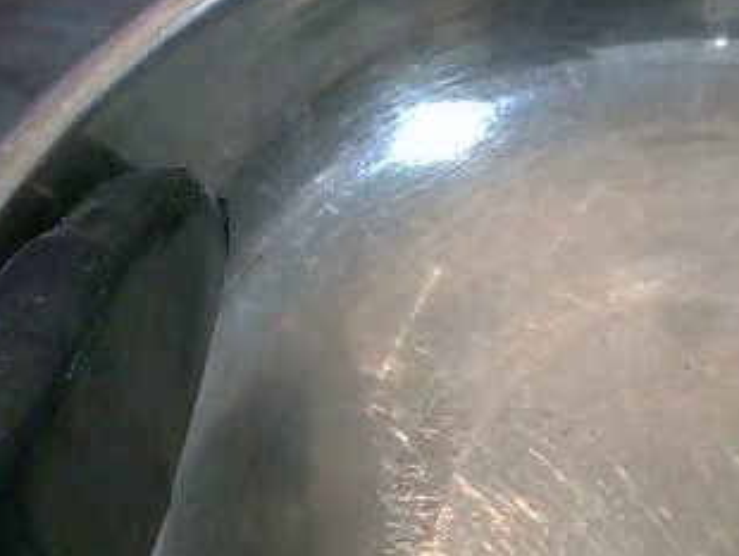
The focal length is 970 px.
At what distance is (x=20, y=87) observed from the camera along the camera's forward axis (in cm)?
14.4

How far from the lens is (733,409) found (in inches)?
4.16

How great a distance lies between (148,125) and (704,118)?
68 mm

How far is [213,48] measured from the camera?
0.349ft

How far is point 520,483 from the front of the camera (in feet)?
0.35

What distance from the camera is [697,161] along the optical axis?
4.68 inches

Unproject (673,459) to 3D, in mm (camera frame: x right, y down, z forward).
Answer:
(33, 19, 104)

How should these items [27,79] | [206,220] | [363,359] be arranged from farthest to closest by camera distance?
[27,79]
[363,359]
[206,220]

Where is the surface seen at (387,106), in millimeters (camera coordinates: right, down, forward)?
(2, -22, 122)

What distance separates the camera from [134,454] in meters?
0.08

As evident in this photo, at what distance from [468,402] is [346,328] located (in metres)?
0.02

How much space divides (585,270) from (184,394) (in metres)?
0.05

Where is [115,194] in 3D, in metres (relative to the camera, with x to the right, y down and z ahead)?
(-0.023, -0.008, 0.092)

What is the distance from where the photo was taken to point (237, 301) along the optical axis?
118 mm

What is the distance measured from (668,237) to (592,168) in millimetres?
13

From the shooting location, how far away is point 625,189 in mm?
119

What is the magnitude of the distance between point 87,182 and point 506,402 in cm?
5.1

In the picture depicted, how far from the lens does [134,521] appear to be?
7.8cm

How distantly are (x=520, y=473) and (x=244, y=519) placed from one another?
0.03 metres

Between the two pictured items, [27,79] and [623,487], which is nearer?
[623,487]

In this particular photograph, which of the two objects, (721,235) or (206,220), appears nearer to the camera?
(206,220)

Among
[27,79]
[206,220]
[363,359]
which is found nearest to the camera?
[206,220]
